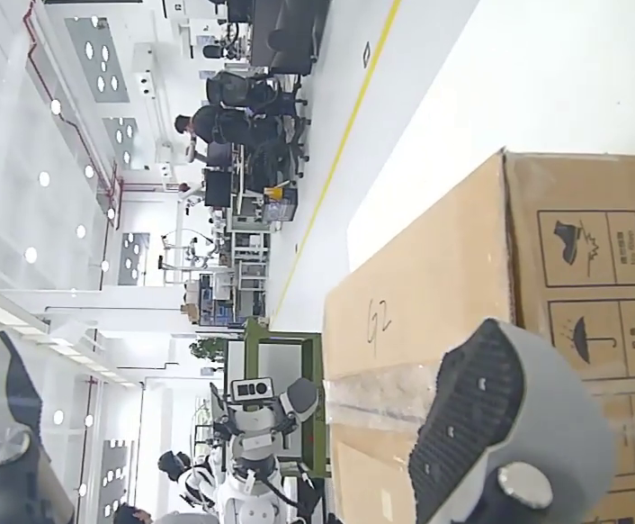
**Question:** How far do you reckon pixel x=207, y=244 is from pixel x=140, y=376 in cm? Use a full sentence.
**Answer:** The 3D distance between pixel x=207, y=244 and pixel x=140, y=376 comes to 240 centimetres.

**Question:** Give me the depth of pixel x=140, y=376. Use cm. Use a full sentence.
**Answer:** The image puts pixel x=140, y=376 at a depth of 639 centimetres.

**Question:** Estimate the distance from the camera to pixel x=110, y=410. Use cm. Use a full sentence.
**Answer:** Pixel x=110, y=410 sits 627 centimetres from the camera.

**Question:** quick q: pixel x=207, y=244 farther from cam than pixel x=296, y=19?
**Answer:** Yes.

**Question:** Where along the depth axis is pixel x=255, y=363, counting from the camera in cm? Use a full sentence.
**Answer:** The camera sees pixel x=255, y=363 at a depth of 197 centimetres.

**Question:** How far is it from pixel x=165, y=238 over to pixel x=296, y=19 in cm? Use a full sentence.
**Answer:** Measured in 3D, the distance from pixel x=165, y=238 to pixel x=296, y=19 is 365 centimetres.

